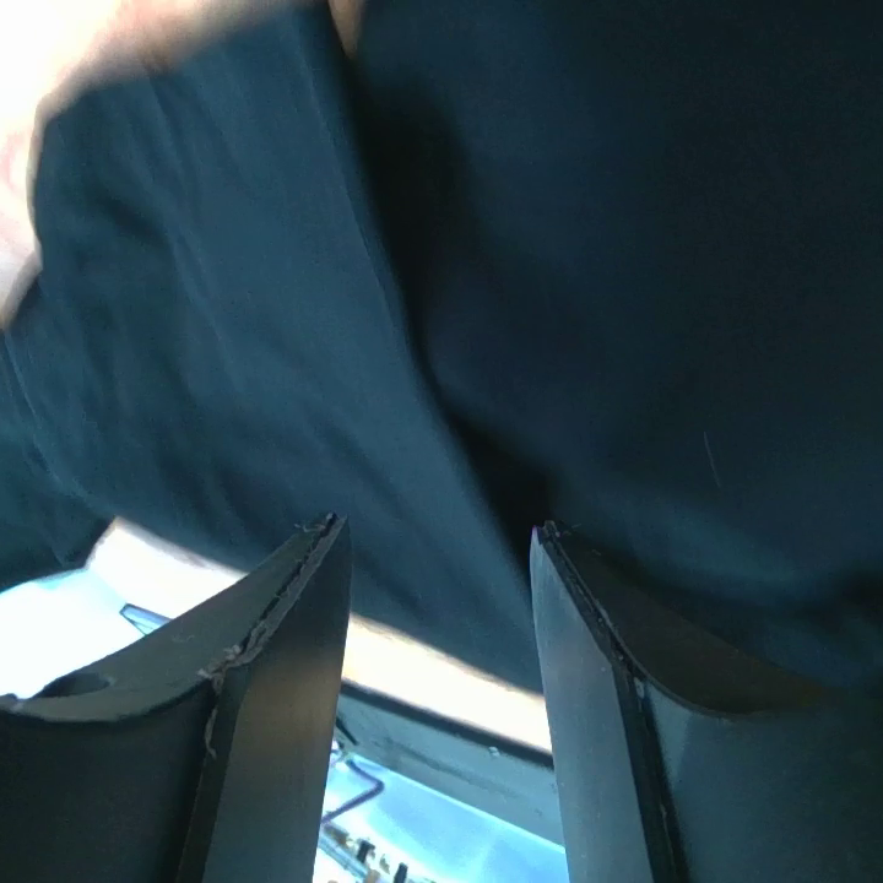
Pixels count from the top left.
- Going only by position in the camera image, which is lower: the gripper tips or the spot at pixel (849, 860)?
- The spot at pixel (849, 860) is lower in the camera image.
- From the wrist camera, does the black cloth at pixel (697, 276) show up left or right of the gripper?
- The black cloth at pixel (697, 276)? right.
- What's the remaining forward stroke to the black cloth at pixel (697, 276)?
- 1.5 inches forward.
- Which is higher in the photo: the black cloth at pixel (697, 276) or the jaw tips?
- In the photo, the black cloth at pixel (697, 276) appears higher than the jaw tips.
